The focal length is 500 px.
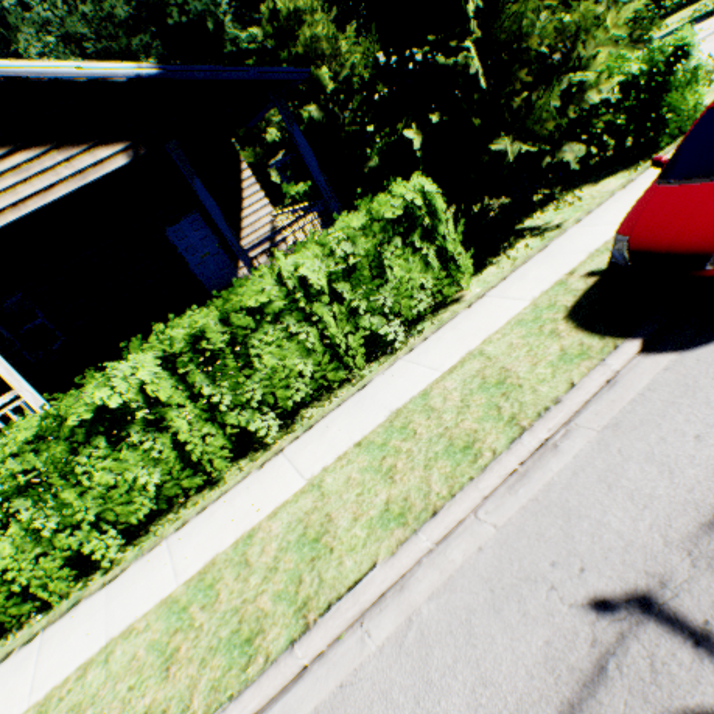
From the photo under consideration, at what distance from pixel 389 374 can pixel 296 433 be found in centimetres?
160

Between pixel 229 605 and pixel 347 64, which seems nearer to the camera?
pixel 229 605

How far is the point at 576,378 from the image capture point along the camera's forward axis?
16.4 feet

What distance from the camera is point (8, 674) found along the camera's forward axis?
575 centimetres

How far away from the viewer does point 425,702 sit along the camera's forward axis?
123 inches

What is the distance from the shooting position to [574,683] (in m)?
2.75

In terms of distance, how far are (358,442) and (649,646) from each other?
389 cm

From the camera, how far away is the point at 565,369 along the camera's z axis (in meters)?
5.23

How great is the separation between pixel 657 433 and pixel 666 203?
271cm

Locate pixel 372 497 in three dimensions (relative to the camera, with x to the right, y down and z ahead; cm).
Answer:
(18, 147, 508)

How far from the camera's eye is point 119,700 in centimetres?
448

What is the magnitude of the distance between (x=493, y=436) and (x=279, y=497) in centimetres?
272

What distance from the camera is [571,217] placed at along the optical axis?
9339mm

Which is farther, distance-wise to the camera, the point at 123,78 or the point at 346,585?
the point at 123,78

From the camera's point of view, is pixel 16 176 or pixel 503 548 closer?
pixel 503 548

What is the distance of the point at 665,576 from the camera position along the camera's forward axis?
299cm

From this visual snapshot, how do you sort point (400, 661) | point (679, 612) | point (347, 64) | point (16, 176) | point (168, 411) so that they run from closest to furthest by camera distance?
point (679, 612), point (400, 661), point (168, 411), point (16, 176), point (347, 64)

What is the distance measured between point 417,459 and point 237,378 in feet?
9.89

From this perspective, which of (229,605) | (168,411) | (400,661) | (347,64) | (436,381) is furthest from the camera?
(347,64)

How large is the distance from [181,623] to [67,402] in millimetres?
3511

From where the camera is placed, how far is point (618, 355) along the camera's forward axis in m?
4.97

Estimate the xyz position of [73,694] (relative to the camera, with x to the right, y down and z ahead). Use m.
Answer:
(-2.70, 3.27, 4.87)

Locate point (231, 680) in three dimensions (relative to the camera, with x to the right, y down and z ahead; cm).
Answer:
(-102, 265, 401)
